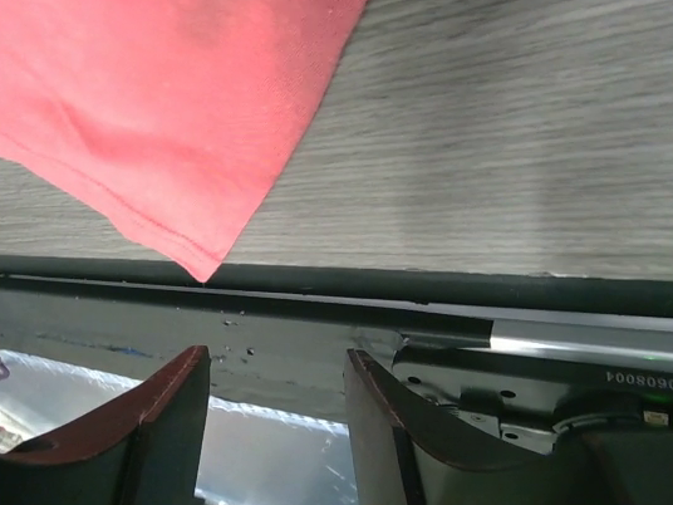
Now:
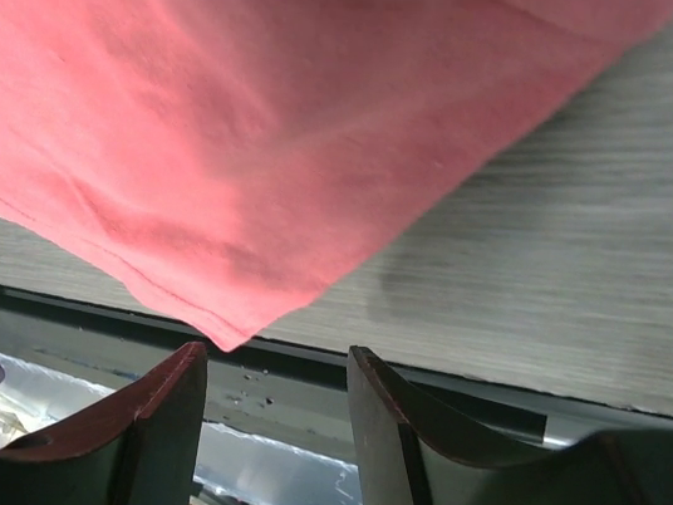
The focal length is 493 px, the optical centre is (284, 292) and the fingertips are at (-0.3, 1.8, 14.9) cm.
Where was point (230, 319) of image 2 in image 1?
[201, 242]
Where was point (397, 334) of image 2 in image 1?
[342, 230]
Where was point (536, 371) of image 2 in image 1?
[462, 247]
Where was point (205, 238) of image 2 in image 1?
[172, 145]
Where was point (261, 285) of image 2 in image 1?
[221, 189]
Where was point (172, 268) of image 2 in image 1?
[148, 186]
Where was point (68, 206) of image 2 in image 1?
[56, 128]
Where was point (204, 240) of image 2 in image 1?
[171, 148]
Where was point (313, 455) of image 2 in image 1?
[298, 419]
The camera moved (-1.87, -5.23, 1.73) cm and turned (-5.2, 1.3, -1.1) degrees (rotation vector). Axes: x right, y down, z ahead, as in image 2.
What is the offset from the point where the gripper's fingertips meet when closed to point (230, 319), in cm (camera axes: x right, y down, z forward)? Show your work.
In image 1: (201, 242)
Lens distortion: small
Corrected for the turn = (201, 242) rotated by (5.2, -1.3, 1.1) degrees = (190, 194)
Shift in y = 194 - 319 = -125 px
Pixels from centre = 194 - 292 = -98 px
Depth = (focal length * move down - pixels from centre * move ahead) / shift = (493 * (-5.23) - (-98) * 1.73) / (-125) = (-2578.39 - (-169.54)) / (-125) = -2408.85 / (-125) = 19.3 cm
Right of the camera = (x - centre x) * depth / focal length = (230 - 284) * 19.3 / 493 = -2.1 cm
Down from the camera = (y - centre y) * depth / focal length = (319 - 292) * 19.3 / 493 = 1.1 cm
Offset = (right, down, depth) - fingertips = (-2.1, 1.1, 19.3) - (-0.3, 1.8, 14.9) = (-1.8, -0.7, 4.4) cm
Between the fingers? no
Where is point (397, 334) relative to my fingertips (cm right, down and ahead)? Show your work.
In image 1: (342, 230)
Lens distortion: small
Corrected for the turn = (342, 230) rotated by (5.2, -1.3, 1.1) degrees = (333, 185)
Shift in y = 185 - 334 = -149 px
Pixels from centre = 185 - 292 = -107 px
Depth = (focal length * move down - pixels from centre * move ahead) / shift = (493 * (-5.23) - (-107) * 1.73) / (-149) = (-2578.39 - (-185.11)) / (-149) = -2393.28 / (-149) = 16.1 cm
Right of the camera = (x - centre x) * depth / focal length = (397 - 284) * 16.1 / 493 = 3.7 cm
Down from the camera = (y - centre y) * depth / focal length = (334 - 292) * 16.1 / 493 = 1.4 cm
Offset = (right, down, depth) - fingertips = (3.7, 1.4, 16.1) - (-0.3, 1.8, 14.9) = (4.0, -0.4, 1.2) cm
Between the fingers? maybe
